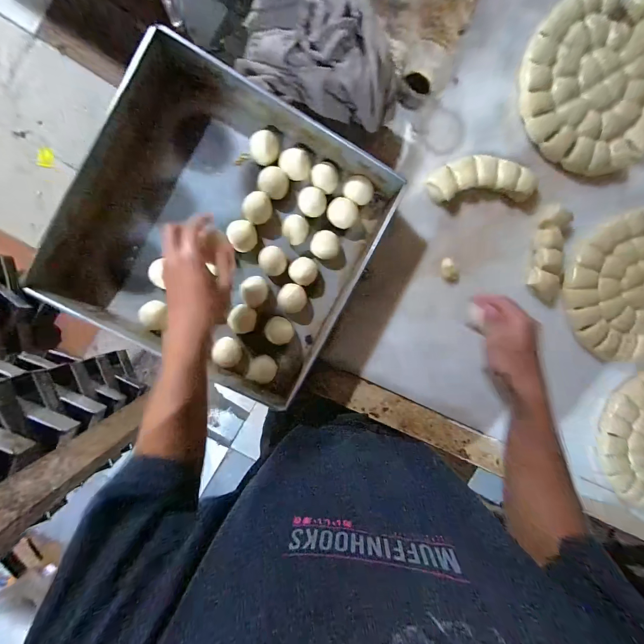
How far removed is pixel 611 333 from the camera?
57.4cm

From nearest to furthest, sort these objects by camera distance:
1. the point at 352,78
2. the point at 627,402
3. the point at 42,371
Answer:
1. the point at 352,78
2. the point at 627,402
3. the point at 42,371

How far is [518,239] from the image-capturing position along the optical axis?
55.9 cm

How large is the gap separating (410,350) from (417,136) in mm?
392

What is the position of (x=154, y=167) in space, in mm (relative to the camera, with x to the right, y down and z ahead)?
(-263, -242, 455)

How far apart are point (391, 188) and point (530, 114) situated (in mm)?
312

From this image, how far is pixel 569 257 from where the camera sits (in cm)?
58.1

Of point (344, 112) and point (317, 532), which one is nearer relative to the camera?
point (317, 532)

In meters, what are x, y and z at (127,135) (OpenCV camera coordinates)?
(-0.283, -0.271, 0.422)

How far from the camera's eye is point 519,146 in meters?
0.523

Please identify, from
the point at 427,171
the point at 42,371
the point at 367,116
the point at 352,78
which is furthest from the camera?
the point at 42,371

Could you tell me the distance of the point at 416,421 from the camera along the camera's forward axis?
0.563 metres

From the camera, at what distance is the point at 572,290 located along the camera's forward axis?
55.6 cm

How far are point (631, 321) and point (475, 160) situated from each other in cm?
43.6

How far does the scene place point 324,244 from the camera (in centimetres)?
50.7

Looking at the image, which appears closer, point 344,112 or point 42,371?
point 344,112

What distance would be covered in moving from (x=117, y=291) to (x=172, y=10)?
1.606 metres

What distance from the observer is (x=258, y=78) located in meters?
0.417

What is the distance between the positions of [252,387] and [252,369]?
1.31 inches

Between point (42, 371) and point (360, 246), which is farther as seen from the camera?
point (42, 371)

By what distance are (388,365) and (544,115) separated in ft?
1.734

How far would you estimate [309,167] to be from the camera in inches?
19.05

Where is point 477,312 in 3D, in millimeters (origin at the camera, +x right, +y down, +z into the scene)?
(233, -14, 435)
